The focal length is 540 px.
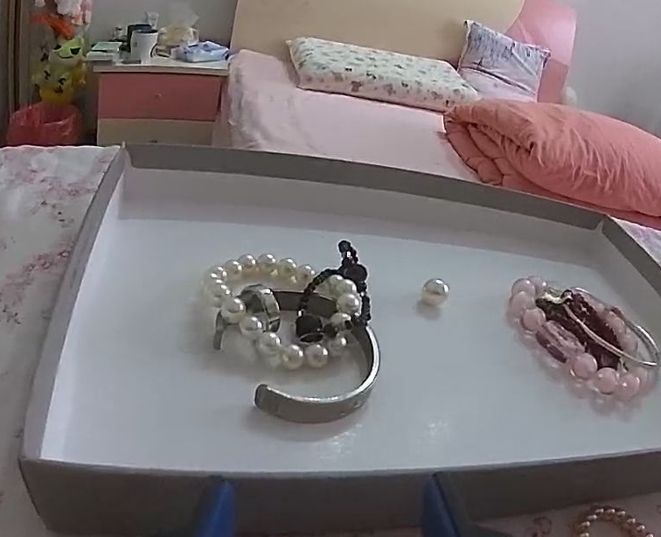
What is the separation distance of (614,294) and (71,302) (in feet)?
1.044

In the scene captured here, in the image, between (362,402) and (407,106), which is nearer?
(362,402)

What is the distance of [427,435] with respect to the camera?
0.617 feet

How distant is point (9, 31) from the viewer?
1.684 meters

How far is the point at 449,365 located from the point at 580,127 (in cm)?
124.1

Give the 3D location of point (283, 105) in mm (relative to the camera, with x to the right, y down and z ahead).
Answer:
(-134, -479, 1517)

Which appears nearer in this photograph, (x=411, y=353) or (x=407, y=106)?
(x=411, y=353)

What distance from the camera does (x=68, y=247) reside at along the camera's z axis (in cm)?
24.2

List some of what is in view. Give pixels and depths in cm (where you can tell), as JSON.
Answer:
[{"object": "pink pearl necklace", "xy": [621, 533]}, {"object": "bed", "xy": [376, 113], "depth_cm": 160.5}, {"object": "grey cardboard tray", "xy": [350, 502], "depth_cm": 13.5}, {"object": "white pearl bracelet", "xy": [245, 310]}, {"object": "loose pearl", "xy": [434, 294], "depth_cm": 26.0}, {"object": "silver cuff", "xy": [332, 393], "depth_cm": 19.4}]

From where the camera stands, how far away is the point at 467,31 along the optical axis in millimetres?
2063

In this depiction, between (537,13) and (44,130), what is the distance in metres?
2.052

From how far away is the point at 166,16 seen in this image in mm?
1892

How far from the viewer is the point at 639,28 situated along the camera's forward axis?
2.271 metres

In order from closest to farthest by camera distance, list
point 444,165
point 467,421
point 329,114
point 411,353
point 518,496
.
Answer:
point 518,496, point 467,421, point 411,353, point 444,165, point 329,114

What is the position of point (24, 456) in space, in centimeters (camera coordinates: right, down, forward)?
(-7.4, 4.2, 10.8)

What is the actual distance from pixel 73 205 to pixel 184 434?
0.175m

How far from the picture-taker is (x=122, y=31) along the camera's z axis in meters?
1.827

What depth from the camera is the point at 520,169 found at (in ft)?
3.975
